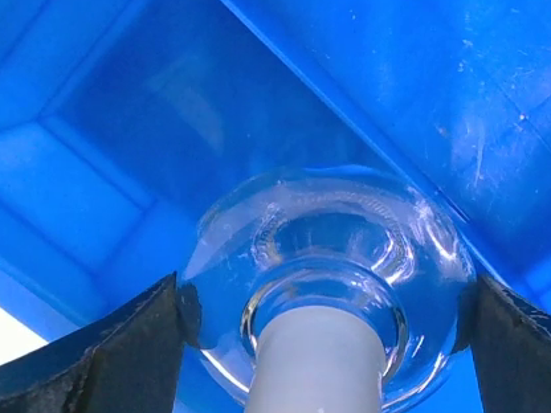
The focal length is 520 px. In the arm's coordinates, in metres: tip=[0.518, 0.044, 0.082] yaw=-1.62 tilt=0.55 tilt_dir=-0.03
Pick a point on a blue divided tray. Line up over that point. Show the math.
Blue divided tray: at (549, 65)
Going straight down, the gripper lands at: (333, 289)
Gap right in the picture ≈ 0.076 m
Gap up in the picture ≈ 0.060 m
Picture right, in the arm's axes = (cos(yaw), sin(yaw)) = (cos(-1.62), sin(-1.62)) = (-0.049, -0.999)
Picture up, in the arm's axes = (-sin(yaw), cos(yaw)) = (0.999, -0.049)
Move = gap right · picture right + gap up · picture up = 0.076 · (-0.049, -0.999) + 0.060 · (0.999, -0.049) = (0.056, -0.079) m
Target = tip + move = (0.518, 0.044) + (0.056, -0.079) = (0.574, -0.035) m
Length of the move = √(0.056² + (-0.079)²) = 0.097 m
Already lined up (within 0.02 m)? 0.097 ≥ 0.02, so no
